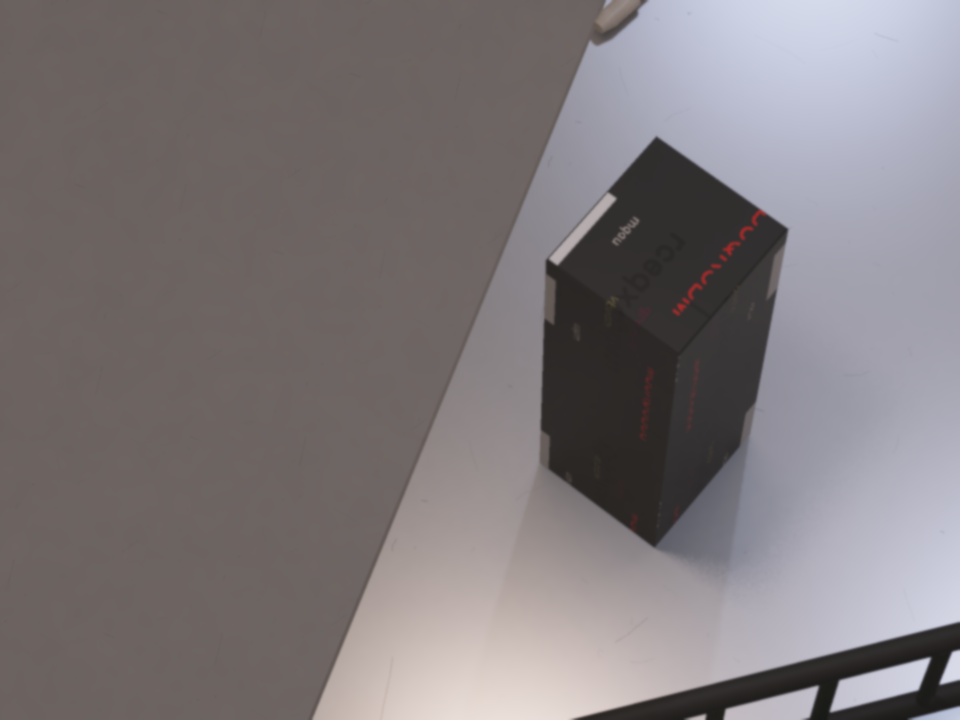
Which one's nearer, point (x=730, y=384) or point (x=1, y=246)?
Answer: Point (x=730, y=384)
What distance separates the box at (x=656, y=338) from the camera (feet)?
Answer: 3.9 ft
Distance of the box at (x=656, y=338) relative to point (x=730, y=384) (feet)?
Answer: 0.4 ft
What's the camera's distance to point (x=922, y=642) (feet)?
Answer: 4.1 ft
Determine the distance from point (x=525, y=269) to point (x=1, y=246). Report lengths in feet.
Answer: 3.2 ft
Point (x=582, y=402) — depth (feet)?
Answer: 4.2 ft
quick q: point (x=525, y=269) under 3 ft from the cam? (Y/N)
Answer: N
